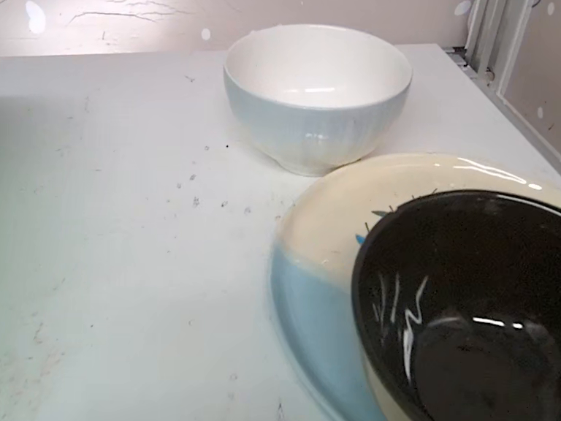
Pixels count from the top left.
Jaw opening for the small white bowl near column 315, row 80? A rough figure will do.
10 cm

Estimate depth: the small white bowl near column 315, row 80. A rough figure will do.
38 cm

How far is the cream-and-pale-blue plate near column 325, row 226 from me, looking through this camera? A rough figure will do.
28 cm

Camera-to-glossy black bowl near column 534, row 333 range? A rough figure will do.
21 cm

